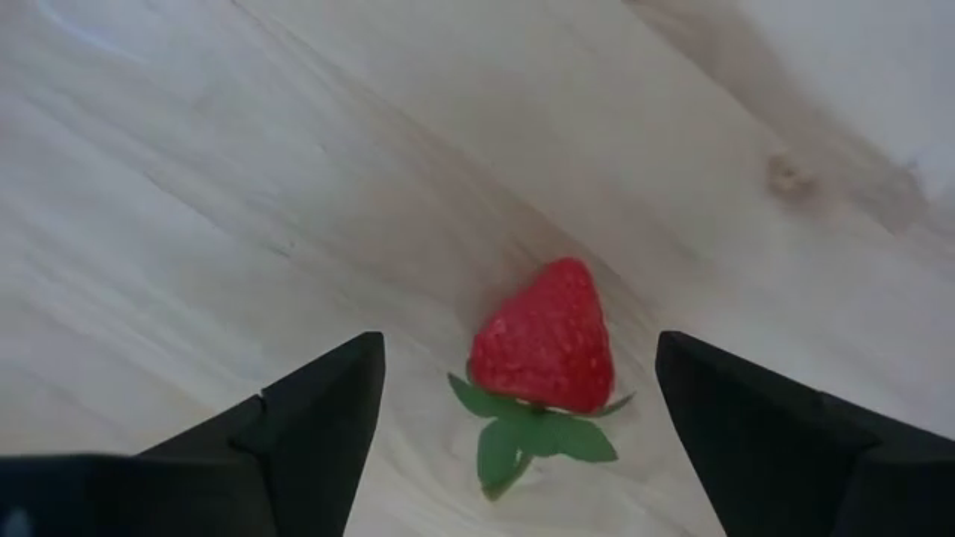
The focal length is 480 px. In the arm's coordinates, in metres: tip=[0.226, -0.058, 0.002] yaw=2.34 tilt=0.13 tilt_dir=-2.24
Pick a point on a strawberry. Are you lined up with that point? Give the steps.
Strawberry: pixel (543, 342)
Where the gripper would land: (526, 357)
Gap right in the picture ≈ 0.003 m
Gap up in the picture ≈ 0.008 m
Picture right, in the arm's axes = (cos(yaw), sin(yaw)) = (cos(2.34), sin(2.34)) = (-0.696, 0.718)
Picture up, in the arm's axes = (-sin(yaw), cos(yaw)) = (-0.718, -0.696)
Move = gap right × picture right + gap up × picture up = 0.003 × (-0.696, 0.718) + 0.008 × (-0.718, -0.696) = (-0.008, -0.003) m
Target = tip + move = (0.226, -0.058) + (-0.008, -0.003) = (0.218, -0.061) m
Distance to move = √((-0.008)² + (-0.003)²) = 0.009 m
Lined up (within 0.02 m)? 0.009 < 0.02, so yes
